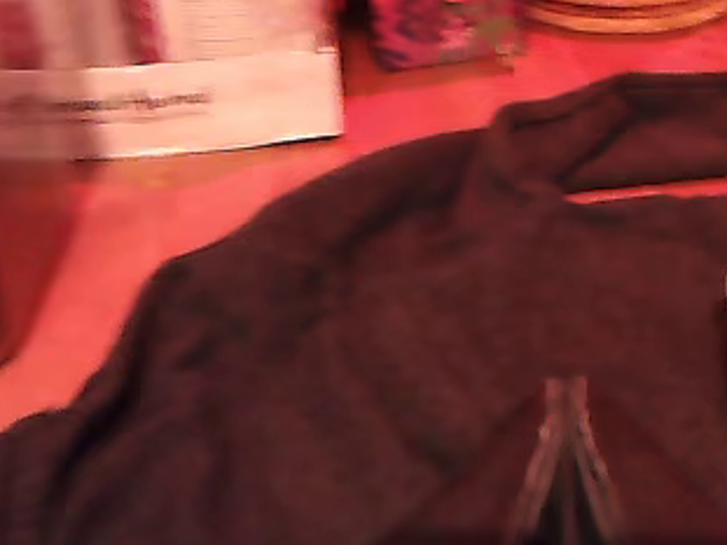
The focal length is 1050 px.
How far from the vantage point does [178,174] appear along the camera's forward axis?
1.783 feet

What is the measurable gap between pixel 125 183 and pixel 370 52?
181 millimetres

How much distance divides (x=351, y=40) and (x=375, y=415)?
1.112ft

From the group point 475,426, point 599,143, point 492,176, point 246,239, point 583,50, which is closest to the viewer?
point 475,426

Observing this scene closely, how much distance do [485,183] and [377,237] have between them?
5.5 centimetres

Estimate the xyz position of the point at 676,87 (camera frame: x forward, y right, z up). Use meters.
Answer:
(0.528, 0.162, 0.096)

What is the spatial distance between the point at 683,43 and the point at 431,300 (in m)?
0.308

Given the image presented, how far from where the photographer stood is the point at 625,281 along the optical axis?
0.439 metres

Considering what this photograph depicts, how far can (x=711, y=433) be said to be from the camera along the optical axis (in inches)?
14.50

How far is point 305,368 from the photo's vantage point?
407 mm

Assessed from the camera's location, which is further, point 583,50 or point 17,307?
point 583,50

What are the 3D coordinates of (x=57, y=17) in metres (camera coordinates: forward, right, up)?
(0.522, -0.144, 0.122)

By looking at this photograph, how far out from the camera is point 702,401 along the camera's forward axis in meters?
0.382

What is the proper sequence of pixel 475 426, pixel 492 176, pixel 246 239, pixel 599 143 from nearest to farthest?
pixel 475 426 → pixel 246 239 → pixel 492 176 → pixel 599 143

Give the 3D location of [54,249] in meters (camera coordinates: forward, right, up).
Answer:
(0.493, -0.134, 0.011)

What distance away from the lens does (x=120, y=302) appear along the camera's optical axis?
463 millimetres

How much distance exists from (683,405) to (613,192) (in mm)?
152

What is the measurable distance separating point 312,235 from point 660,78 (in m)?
0.214

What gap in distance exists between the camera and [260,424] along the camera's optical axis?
38.7cm

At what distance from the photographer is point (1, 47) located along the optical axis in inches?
17.98

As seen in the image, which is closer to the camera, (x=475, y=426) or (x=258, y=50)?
(x=475, y=426)

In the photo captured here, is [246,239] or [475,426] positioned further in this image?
[246,239]

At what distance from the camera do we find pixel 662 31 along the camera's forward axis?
2.129 ft
